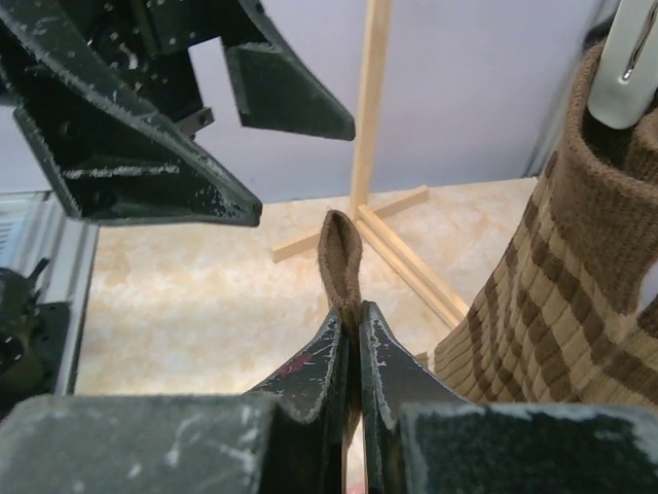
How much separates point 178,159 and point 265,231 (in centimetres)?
46.9

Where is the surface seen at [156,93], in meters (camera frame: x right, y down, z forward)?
(-0.089, -0.080, 0.240)

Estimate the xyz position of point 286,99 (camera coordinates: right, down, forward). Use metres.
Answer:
(-0.023, -0.082, 0.251)

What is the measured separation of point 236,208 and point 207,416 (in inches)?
5.92

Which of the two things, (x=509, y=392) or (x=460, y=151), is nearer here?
(x=509, y=392)

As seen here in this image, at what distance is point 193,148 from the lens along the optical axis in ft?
0.57

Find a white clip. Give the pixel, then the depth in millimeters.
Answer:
[643, 57], 98 millimeters

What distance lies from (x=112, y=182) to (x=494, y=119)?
0.68 meters

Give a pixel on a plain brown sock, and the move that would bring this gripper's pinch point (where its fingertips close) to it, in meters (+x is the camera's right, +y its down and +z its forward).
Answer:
(341,262), offset (-0.005, -0.016, -0.007)

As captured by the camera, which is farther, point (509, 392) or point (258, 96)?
point (258, 96)

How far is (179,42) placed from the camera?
232 mm

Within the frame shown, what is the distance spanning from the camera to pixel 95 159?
0.627ft

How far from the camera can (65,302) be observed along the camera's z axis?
532 mm

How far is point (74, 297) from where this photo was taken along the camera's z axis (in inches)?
21.47

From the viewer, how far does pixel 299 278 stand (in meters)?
0.58

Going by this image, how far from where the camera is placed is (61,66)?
0.521 ft

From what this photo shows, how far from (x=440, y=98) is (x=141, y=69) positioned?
541 millimetres

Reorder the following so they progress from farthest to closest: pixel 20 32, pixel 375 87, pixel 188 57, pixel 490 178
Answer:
pixel 490 178 → pixel 375 87 → pixel 188 57 → pixel 20 32

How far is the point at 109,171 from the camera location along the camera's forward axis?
187 mm
